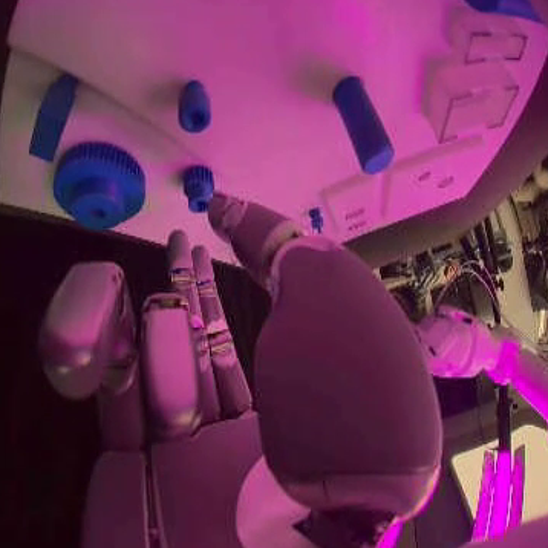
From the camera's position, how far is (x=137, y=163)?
0.10 metres

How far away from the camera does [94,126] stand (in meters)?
0.07

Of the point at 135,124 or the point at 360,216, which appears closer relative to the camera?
the point at 135,124

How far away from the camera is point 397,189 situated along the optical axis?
19.6 cm

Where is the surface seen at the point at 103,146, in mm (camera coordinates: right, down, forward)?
(-90, -58, 81)

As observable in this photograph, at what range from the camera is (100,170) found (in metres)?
0.08

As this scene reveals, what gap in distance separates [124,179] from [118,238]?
78 millimetres

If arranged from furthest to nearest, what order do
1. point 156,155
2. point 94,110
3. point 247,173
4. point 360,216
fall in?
point 360,216
point 247,173
point 156,155
point 94,110

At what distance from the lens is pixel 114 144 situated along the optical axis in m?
0.09

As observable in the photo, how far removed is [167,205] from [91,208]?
0.215 ft

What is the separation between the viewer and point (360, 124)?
8.0cm

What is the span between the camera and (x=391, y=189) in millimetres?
195

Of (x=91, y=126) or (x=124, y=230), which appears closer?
(x=91, y=126)

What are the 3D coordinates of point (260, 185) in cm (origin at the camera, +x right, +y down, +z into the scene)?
(-1.0, -5.6, 15.9)

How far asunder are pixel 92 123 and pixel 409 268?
180.1 cm

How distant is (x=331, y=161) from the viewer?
151 mm

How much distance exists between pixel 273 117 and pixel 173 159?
64 millimetres

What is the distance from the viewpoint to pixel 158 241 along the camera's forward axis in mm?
193

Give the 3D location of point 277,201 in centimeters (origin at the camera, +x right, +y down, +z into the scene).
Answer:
(0.4, -5.4, 18.9)

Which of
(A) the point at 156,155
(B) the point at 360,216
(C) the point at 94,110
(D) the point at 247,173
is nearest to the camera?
(C) the point at 94,110

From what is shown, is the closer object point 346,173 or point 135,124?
point 135,124

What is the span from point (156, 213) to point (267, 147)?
0.10 m

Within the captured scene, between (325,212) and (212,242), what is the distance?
130 millimetres
